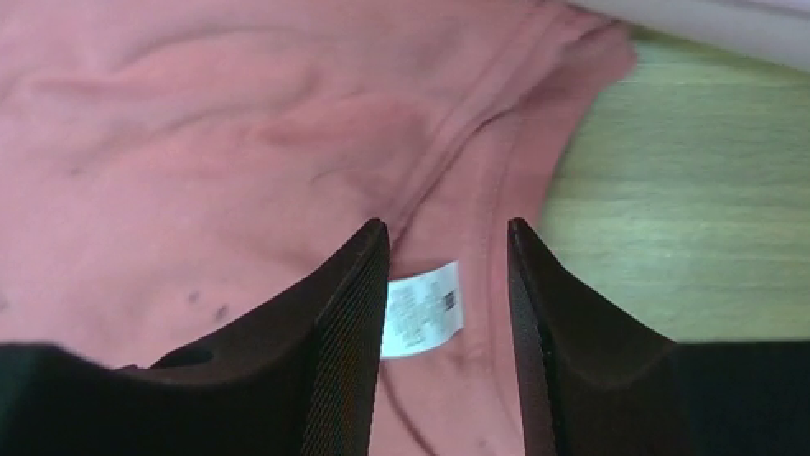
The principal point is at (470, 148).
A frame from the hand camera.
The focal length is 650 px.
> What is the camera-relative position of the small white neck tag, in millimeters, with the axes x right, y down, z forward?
[-16, 53, 217]
